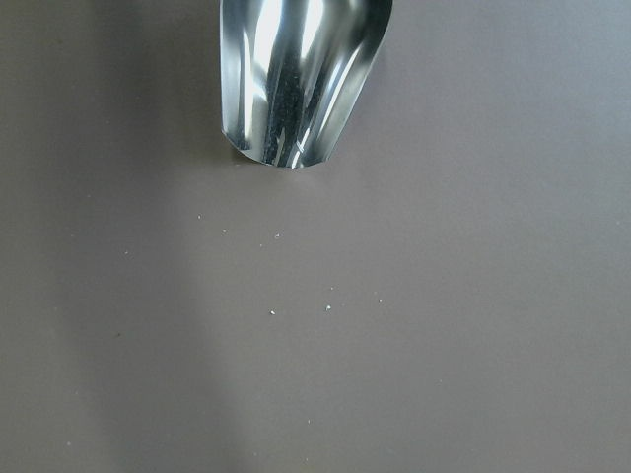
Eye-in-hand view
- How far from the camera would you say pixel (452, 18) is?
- 30 centimetres
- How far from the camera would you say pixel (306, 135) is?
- 29 centimetres
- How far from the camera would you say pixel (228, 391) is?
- 32 centimetres
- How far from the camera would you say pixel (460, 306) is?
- 33 centimetres
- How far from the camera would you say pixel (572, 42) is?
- 31 centimetres
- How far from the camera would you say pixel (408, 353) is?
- 33 centimetres
